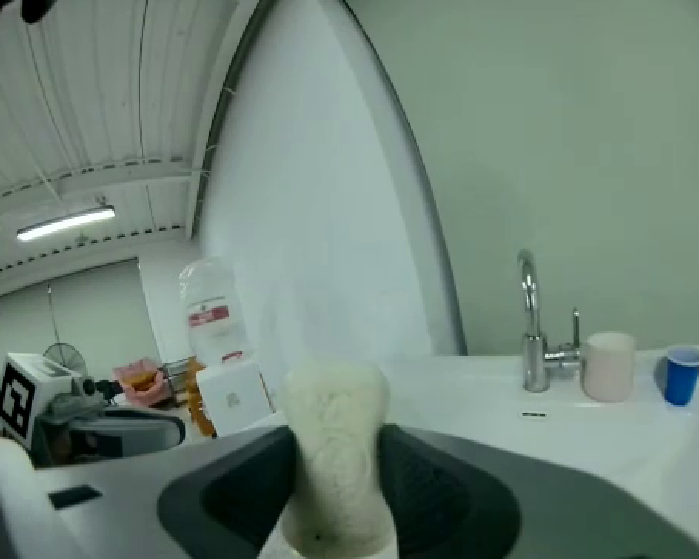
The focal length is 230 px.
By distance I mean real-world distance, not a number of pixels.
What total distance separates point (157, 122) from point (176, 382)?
366.3 centimetres

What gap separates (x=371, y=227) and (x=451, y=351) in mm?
426

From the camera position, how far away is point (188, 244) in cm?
380.8

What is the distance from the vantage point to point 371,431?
0.312ft

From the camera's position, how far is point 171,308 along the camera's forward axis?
3.400 meters

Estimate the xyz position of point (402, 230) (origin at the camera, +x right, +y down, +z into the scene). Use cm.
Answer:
(13.7, -12.8, 59.7)

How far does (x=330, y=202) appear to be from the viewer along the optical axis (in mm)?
799

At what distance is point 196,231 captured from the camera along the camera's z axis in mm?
3695

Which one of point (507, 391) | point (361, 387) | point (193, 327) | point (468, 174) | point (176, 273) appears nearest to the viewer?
point (361, 387)

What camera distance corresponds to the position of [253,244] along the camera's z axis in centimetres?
146.0

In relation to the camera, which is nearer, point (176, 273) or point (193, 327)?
point (193, 327)

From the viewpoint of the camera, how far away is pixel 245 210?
4.865ft

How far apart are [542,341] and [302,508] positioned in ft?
1.458

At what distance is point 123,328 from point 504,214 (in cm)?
490.2

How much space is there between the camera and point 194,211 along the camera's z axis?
3.072m

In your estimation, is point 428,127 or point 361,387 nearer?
point 361,387

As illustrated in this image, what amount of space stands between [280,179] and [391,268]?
74.1 cm

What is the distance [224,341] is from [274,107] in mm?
1152

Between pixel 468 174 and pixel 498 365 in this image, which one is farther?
pixel 468 174

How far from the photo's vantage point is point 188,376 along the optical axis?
121.08 inches

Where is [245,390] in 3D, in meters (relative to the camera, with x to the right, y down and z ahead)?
(-0.462, 0.488, 0.897)

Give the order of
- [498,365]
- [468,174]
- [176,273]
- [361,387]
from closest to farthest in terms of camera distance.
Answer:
[361,387] < [498,365] < [468,174] < [176,273]

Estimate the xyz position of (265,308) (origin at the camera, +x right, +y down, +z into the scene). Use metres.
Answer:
(-0.559, 0.188, 1.476)
